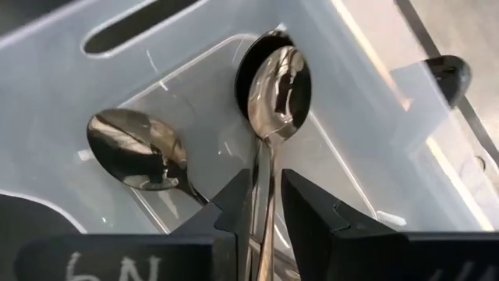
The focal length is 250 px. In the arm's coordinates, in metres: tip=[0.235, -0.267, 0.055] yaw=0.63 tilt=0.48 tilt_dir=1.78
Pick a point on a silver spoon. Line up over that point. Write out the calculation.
Silver spoon: pixel (139, 151)
Going straight down, the gripper lands at: (247, 175)
Offset right in the picture: about -0.062 m
Offset up in the picture: about 0.014 m
Picture right, in the arm's axes = (cos(yaw), sin(yaw)) = (cos(0.63), sin(0.63)) = (0.808, 0.589)
Picture up, in the arm's axes = (-sin(yaw), cos(yaw)) = (-0.589, 0.808)
Move = offset right * picture right + offset up * picture up = -0.062 * (0.808, 0.589) + 0.014 * (-0.589, 0.808) = (-0.058, -0.025) m
New position = tip + move = (0.235, -0.267) + (-0.058, -0.025) = (0.177, -0.292) m
Distance to move = sqrt((-0.058)^2 + (-0.025)^2) = 0.063 m
Lined up before the move (within 0.02 m)? 0.063 >= 0.02, so no
